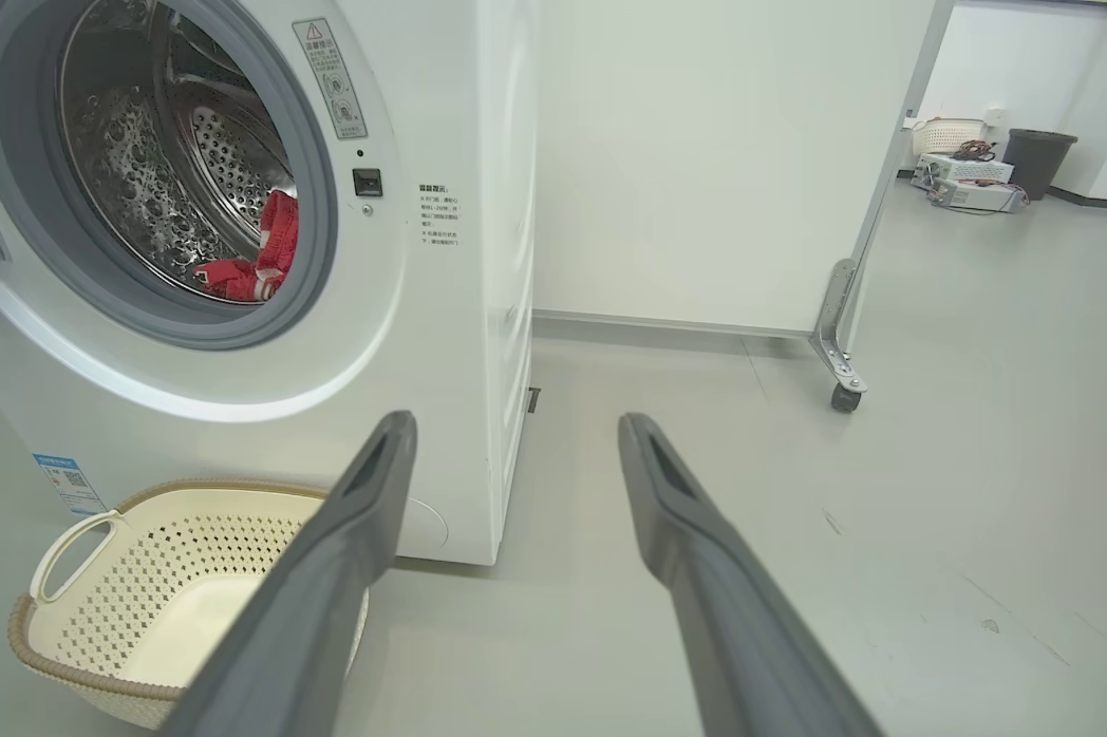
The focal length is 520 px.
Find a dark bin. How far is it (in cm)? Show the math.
Position in the image: (1036, 158)
Endpoints: (1007, 147), (1055, 173)
Apparent size = √((1055 - 1007)² + (173 - 147)²) = 55 px
Actual size ≈ 21.1 cm
Distance from the camera = focal length × actual size / apparent size = 520 × 21.1 / 55 = 199.5 cm
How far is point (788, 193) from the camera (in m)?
0.834
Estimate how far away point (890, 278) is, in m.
1.378
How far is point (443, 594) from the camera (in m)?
0.580
